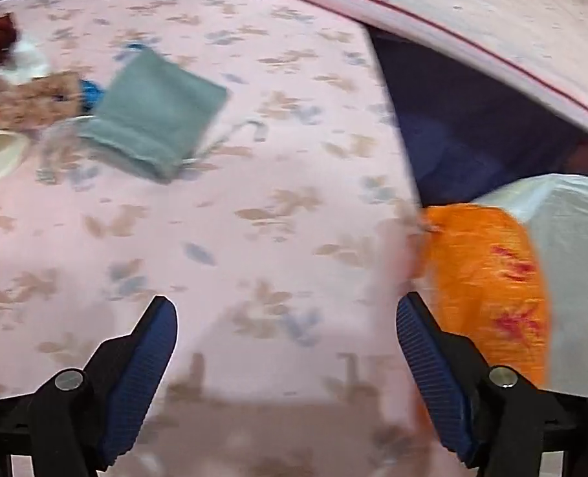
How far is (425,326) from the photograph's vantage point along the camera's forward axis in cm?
10.0

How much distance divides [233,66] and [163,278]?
0.628 ft

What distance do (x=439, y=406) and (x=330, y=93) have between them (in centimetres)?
26.5

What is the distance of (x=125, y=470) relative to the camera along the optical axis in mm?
154

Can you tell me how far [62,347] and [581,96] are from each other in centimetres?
50.4

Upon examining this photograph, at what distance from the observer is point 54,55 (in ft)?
0.93

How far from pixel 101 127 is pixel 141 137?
0.091ft

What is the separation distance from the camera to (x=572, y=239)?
11.99 inches

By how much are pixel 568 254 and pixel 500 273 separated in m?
0.21

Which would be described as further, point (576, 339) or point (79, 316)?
point (576, 339)

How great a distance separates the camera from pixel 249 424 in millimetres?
177

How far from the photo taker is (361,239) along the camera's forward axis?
0.24 meters

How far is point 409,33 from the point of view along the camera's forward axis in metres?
0.36

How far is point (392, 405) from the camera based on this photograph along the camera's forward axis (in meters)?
0.19

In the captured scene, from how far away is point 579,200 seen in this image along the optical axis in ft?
0.90

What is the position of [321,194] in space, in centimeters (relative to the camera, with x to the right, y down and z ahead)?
(1.7, -2.8, 24.9)

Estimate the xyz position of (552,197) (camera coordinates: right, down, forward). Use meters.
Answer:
(0.209, -0.027, 0.272)

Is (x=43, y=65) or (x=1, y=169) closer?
(x=1, y=169)

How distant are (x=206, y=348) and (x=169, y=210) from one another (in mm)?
85

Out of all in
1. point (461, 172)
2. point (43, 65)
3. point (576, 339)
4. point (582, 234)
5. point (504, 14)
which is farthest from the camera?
point (461, 172)

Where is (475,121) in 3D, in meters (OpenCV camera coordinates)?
(0.297, -0.184, 0.579)

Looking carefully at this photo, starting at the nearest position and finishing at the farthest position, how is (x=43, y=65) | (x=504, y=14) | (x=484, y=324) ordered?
(x=484, y=324) < (x=43, y=65) < (x=504, y=14)

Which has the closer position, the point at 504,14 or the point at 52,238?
the point at 52,238
